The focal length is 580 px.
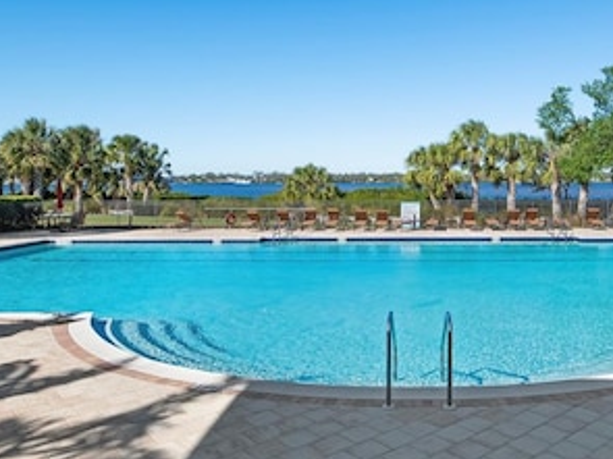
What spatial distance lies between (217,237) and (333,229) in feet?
14.6

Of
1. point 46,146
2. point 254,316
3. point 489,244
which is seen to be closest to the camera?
point 254,316

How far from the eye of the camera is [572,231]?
66.3 feet

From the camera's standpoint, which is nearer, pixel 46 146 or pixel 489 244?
pixel 489 244

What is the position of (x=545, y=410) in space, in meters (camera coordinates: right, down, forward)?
(2.08, 1.56, 4.86)

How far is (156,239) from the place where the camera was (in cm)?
2097

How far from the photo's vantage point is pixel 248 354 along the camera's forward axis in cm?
921

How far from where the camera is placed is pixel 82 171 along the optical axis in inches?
1322

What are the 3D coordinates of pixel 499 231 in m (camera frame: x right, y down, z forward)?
(7.32, 0.08, 20.88)

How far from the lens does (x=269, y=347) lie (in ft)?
31.1

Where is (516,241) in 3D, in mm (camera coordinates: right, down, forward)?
(7032, 420, 18415)

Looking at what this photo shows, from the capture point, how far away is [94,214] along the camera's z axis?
27.9 m

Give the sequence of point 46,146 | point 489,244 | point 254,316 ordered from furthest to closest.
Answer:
point 46,146 > point 489,244 > point 254,316

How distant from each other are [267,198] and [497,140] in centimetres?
1170

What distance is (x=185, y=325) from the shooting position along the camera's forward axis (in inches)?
439

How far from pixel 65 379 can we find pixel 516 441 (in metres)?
4.56

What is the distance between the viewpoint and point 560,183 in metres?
23.5

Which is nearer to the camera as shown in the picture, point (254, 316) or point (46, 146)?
point (254, 316)

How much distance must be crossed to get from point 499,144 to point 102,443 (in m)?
23.3

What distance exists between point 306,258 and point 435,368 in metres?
10.5

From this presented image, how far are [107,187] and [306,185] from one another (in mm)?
12746

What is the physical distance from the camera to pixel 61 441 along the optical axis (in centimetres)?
499
